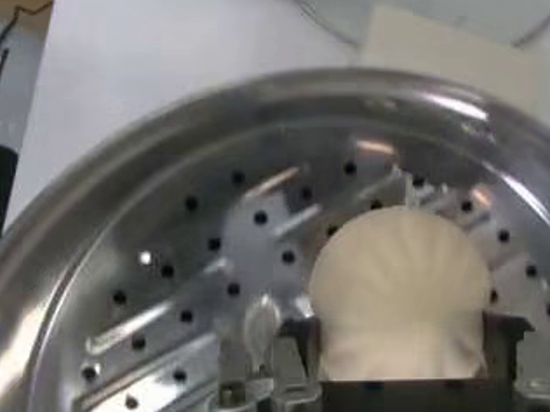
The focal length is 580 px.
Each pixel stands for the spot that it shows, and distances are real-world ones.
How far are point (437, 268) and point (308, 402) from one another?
9.6 centimetres

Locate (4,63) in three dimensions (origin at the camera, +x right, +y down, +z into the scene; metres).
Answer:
(-0.417, -0.225, 0.997)

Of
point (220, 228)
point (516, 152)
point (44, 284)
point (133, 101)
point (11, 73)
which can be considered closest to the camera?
point (516, 152)

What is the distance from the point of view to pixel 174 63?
44.1 cm

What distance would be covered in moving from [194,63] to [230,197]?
18.9 cm

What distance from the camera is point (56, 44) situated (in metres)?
0.447

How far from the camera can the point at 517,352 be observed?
0.172m

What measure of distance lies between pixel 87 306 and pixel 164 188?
0.211 ft

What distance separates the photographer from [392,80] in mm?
212

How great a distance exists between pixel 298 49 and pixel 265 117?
21.9cm

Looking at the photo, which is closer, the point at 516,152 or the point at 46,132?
the point at 516,152

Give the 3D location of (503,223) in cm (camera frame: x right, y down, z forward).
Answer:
(11.0, 0.8, 26.3)

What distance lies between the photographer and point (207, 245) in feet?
0.932

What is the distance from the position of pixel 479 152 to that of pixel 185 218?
5.51 inches

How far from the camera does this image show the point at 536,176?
0.226 metres

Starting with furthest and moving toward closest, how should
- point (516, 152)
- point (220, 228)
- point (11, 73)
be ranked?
point (11, 73) → point (220, 228) → point (516, 152)

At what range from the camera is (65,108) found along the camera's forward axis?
1.458 ft

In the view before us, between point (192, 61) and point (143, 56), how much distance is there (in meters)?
0.035

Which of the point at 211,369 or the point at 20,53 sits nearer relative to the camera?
the point at 211,369

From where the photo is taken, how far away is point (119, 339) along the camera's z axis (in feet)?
0.930

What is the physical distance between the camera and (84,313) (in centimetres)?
28.3

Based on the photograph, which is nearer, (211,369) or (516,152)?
(516,152)

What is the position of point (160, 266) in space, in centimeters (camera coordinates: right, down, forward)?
(-5.2, 2.9, 28.4)
